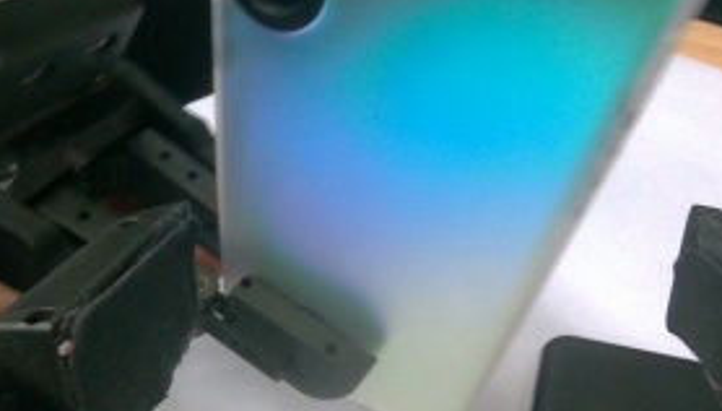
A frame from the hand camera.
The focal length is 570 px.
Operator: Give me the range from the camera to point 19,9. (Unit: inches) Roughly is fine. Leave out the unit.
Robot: 5
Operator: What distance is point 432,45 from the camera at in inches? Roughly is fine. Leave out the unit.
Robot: 4
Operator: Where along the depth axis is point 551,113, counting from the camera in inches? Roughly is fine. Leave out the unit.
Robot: 4
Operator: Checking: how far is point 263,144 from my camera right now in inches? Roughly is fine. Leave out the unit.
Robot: 5
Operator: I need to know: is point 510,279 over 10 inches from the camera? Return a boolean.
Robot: False
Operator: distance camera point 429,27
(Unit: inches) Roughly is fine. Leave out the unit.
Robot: 4
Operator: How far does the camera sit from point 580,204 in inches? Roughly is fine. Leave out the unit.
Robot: 4
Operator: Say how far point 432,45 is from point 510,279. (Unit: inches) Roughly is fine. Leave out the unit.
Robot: 2
